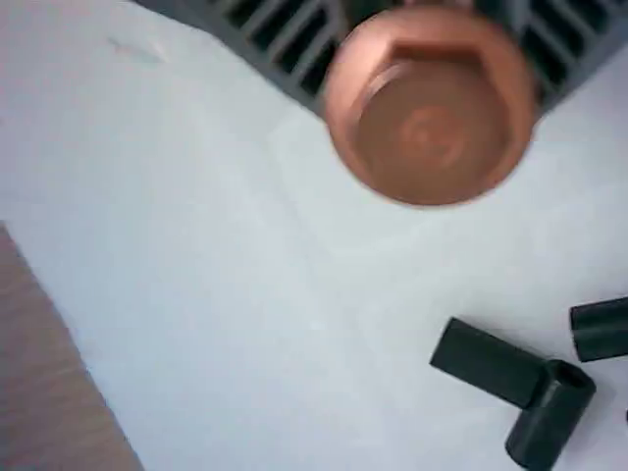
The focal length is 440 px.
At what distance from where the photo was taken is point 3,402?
0.22 m

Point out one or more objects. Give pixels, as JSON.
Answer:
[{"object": "copper bolt", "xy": [429, 103]}]
